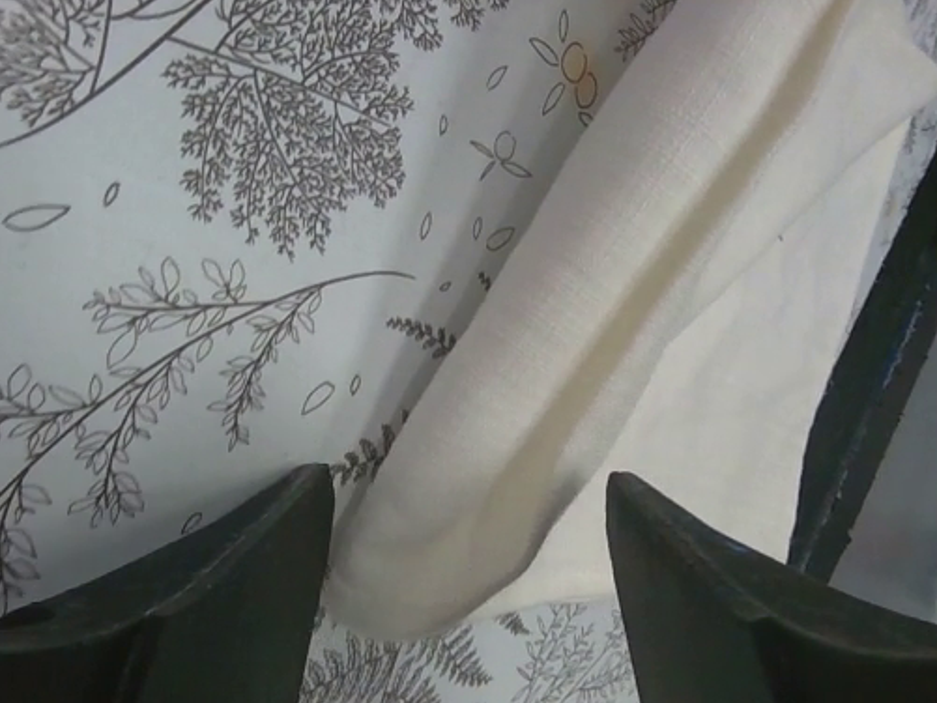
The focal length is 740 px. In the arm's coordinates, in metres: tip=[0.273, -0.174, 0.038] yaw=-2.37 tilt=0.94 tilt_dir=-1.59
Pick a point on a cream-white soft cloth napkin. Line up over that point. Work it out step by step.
Cream-white soft cloth napkin: at (782, 66)
Where the gripper would land: (447, 480)
Offset right in the picture ~ 0.053 m
Offset up in the picture ~ 0.083 m
Picture right, in the arm's axes = (cos(yaw), sin(yaw)) = (cos(-2.37), sin(-2.37)) = (-0.717, -0.697)
Picture up, in the arm's axes = (-sin(yaw), cos(yaw)) = (0.697, -0.717)
Move = offset right * picture right + offset up * picture up = 0.053 * (-0.717, -0.697) + 0.083 * (0.697, -0.717) = (0.020, -0.096) m
Goal = tip + move = (0.273, -0.174) + (0.020, -0.096) = (0.293, -0.270) m
Length of the move = sqrt(0.020**2 + (-0.096)**2) = 0.098 m
Already lined up (within 0.02 m)? 0.098 >= 0.02, so no
